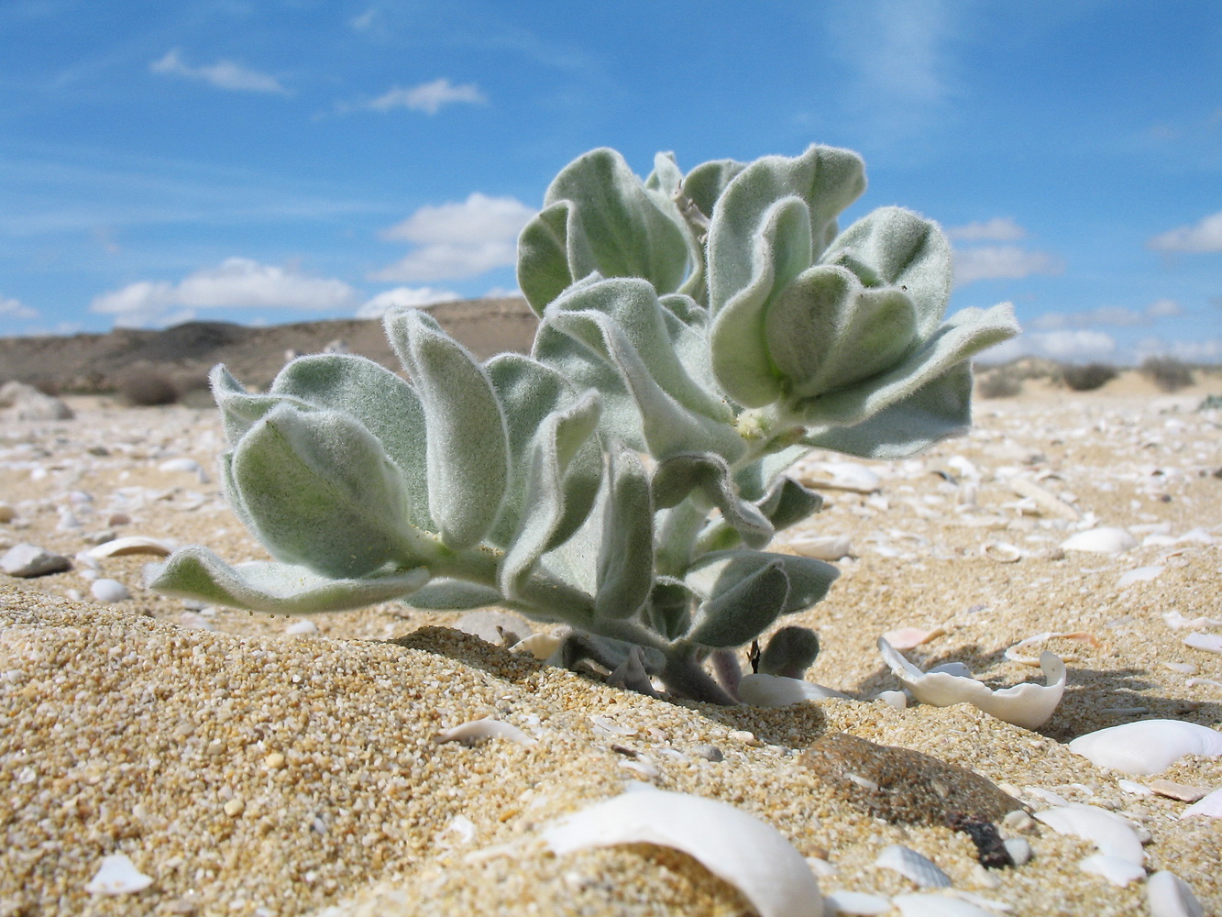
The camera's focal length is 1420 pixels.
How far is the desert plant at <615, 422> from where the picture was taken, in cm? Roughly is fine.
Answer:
around 28 cm
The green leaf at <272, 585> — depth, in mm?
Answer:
around 261 mm
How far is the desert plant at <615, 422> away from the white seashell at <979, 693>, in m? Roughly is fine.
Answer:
around 0.09 m
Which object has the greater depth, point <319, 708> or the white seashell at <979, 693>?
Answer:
the white seashell at <979, 693>
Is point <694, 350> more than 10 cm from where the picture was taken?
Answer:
yes
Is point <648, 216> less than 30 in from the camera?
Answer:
yes
